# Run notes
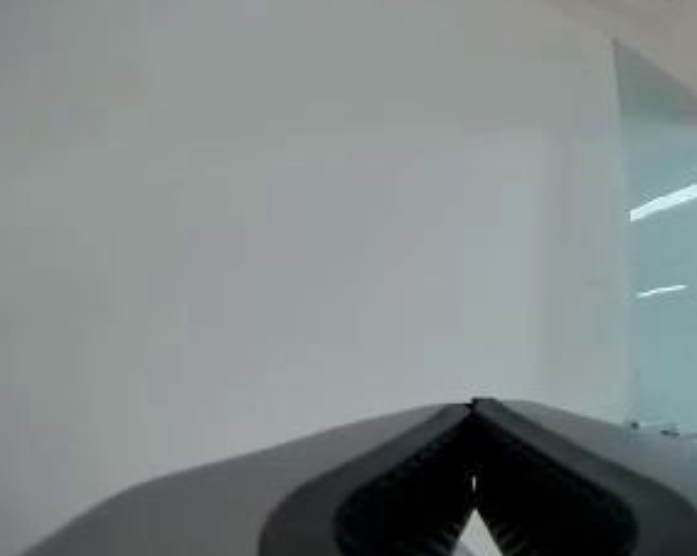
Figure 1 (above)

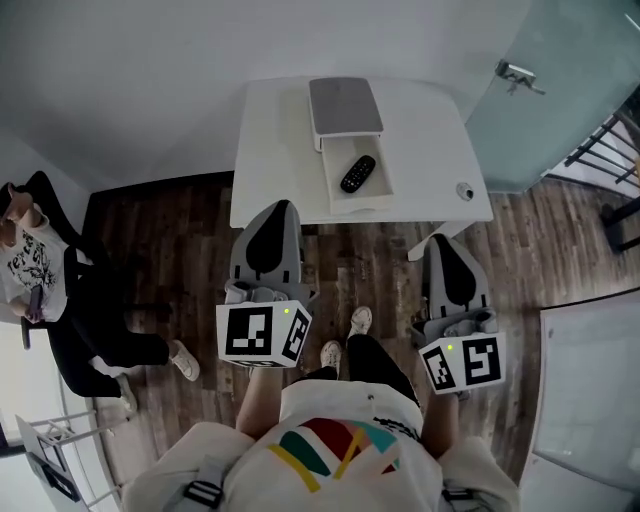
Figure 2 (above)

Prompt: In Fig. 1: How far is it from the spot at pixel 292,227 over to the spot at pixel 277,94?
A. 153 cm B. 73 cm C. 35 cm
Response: C. 35 cm

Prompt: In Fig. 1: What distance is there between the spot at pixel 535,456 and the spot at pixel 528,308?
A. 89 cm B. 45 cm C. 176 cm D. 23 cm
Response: A. 89 cm

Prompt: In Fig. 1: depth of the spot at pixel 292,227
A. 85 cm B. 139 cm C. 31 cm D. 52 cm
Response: A. 85 cm

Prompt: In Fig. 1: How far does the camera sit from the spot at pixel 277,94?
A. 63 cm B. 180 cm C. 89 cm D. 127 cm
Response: C. 89 cm

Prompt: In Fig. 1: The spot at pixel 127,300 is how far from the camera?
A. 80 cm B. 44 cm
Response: A. 80 cm

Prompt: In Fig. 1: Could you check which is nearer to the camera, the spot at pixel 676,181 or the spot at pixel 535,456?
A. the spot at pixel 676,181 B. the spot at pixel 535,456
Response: B. the spot at pixel 535,456

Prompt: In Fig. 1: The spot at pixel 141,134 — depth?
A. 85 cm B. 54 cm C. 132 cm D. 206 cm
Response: A. 85 cm

